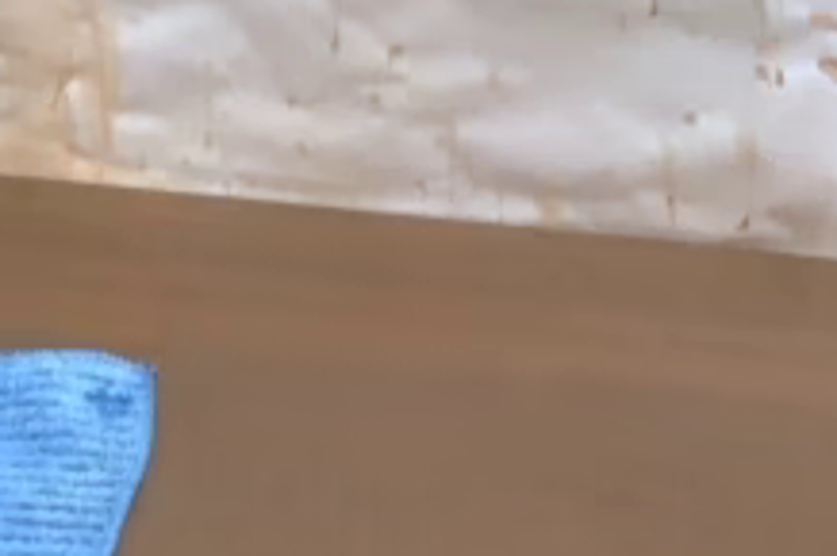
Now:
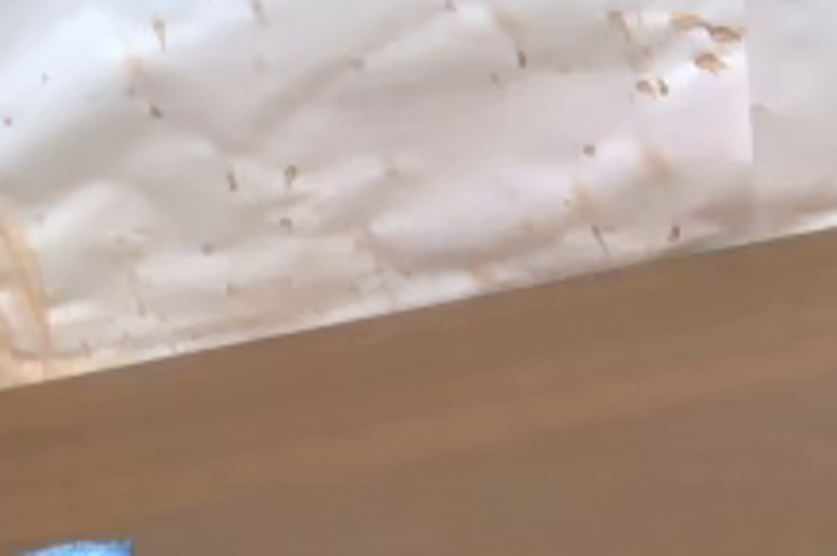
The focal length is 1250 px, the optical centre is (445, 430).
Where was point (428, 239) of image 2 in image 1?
[507, 157]
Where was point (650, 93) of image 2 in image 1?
[766, 81]
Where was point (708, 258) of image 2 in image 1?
[769, 258]
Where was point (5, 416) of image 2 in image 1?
[46, 206]
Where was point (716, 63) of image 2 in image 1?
out of view
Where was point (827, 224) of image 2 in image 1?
out of view
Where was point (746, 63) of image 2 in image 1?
out of view
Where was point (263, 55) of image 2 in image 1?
out of view
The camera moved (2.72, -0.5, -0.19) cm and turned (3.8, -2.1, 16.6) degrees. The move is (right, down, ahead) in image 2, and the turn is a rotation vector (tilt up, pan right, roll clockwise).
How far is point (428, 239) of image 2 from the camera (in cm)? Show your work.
In image 1: (507, 157)
Lens distortion: small
Corrected for the turn = (507, 157) rotated by (-3.8, 2.1, -16.6) degrees = (483, 229)
Parallax in x = 483 - 428 = 55 px
Pixels from centre = 483 - 445 = 38 px
Depth = (focal length · move right - pixels from centre · move ahead) / parallax = (1250 · 2.72 - 38 · (-0.19)) / 55 = (3400 - (-7.22)) / 55 = 3407.22 / 55 = 61.9 cm
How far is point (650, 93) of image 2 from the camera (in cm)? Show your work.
In image 1: (766, 81)
Lens distortion: small
Corrected for the turn = (766, 81) rotated by (-3.8, 2.1, -16.6) degrees = (708, 83)
Parallax in x = 708 - 650 = 58 px
Pixels from centre = 708 - 445 = 263 px
Depth = (focal length · move right - pixels from centre · move ahead) / parallax = (1250 · 2.72 - 263 · (-0.19)) / 58 = (3400 - (-49.97)) / 58 = 3449.97 / 58 = 59.5 cm
